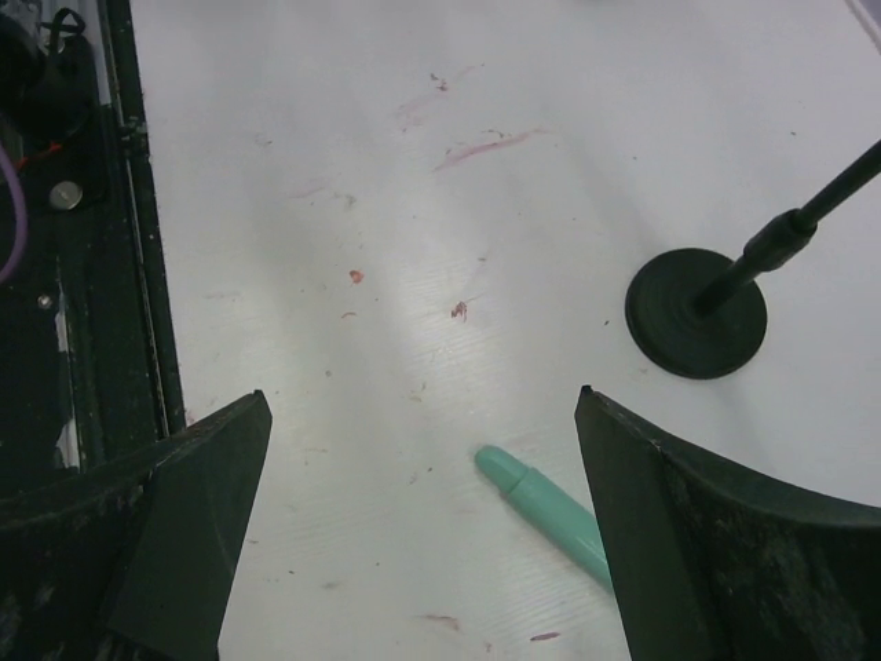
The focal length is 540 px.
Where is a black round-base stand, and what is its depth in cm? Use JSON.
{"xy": [693, 344], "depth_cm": 41.8}
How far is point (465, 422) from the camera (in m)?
0.417
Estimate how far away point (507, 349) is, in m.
0.434
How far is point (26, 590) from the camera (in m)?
0.063
